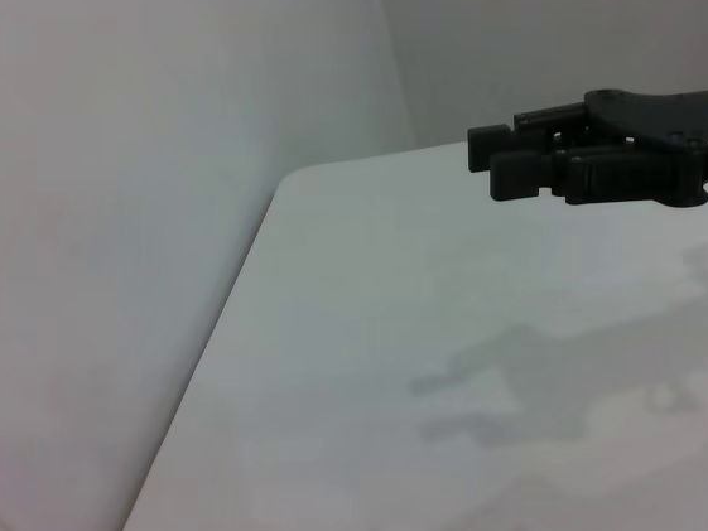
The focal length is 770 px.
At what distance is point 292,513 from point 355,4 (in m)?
0.665

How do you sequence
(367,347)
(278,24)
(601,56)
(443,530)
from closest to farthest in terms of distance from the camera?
(443,530) < (367,347) < (278,24) < (601,56)

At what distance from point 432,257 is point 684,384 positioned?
0.187 meters

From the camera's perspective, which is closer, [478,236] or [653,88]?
[478,236]

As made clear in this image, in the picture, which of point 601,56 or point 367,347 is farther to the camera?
point 601,56

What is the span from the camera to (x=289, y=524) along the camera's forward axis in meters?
0.391

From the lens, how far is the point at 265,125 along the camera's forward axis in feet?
2.167

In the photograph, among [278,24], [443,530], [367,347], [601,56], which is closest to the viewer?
[443,530]

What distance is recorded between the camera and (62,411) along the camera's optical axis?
0.407 metres

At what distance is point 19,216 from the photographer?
0.385 meters

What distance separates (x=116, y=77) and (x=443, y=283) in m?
0.241

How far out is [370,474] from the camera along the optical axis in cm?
40.2

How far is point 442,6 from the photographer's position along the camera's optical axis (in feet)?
3.220

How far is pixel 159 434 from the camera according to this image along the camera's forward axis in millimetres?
482

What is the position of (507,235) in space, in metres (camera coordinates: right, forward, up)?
(0.105, 0.527, 0.021)

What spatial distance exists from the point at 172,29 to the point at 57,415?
0.272 metres

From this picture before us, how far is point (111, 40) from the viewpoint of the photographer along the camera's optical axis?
0.463m

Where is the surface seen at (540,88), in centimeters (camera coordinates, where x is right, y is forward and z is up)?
(24.9, 103.0, 23.6)

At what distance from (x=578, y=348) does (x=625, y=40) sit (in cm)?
66.6

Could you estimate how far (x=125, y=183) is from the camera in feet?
1.535

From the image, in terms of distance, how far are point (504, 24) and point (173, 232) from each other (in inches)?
24.89

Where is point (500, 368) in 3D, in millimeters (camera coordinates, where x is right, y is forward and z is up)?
(83, 435, -58)

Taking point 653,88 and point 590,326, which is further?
point 653,88
